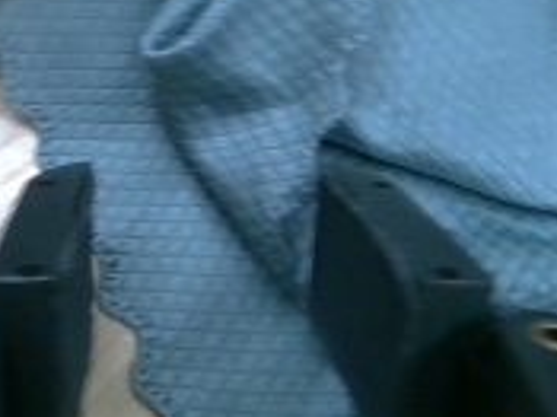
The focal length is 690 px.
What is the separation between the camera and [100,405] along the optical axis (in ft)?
0.334

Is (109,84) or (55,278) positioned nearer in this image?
(55,278)

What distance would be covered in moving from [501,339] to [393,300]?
0.011 metres

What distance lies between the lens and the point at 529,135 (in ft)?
0.384

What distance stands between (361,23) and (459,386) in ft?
0.156

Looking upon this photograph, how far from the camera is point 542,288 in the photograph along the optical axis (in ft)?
0.345

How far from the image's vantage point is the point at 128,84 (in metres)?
0.105

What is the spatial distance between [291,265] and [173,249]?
16mm

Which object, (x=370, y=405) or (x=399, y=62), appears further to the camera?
(x=399, y=62)

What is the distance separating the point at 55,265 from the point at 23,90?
5.7 centimetres

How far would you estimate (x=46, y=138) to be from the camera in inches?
4.47

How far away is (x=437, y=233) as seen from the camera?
0.083 m

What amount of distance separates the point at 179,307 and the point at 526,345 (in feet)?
0.148

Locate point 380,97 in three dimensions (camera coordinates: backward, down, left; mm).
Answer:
(-105, -16, -14)

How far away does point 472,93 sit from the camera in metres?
0.112

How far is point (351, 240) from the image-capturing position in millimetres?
86

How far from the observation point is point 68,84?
11.4 centimetres

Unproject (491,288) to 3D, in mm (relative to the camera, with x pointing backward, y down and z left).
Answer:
(-75, 8, -21)

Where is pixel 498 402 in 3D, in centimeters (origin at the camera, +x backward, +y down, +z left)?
(-7.1, 1.8, -2.0)

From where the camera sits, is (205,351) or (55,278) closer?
(55,278)

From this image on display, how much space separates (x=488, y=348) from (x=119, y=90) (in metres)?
0.063
